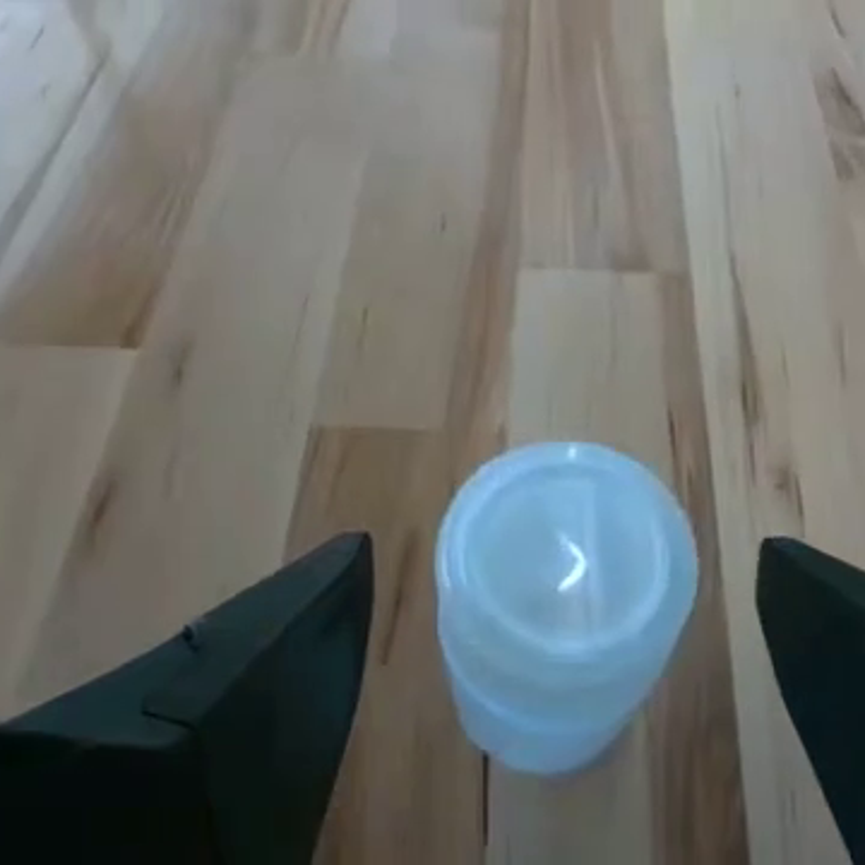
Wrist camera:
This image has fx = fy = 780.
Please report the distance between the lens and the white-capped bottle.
The depth is 89 mm.
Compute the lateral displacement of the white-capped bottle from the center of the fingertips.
4 mm to the left or so.
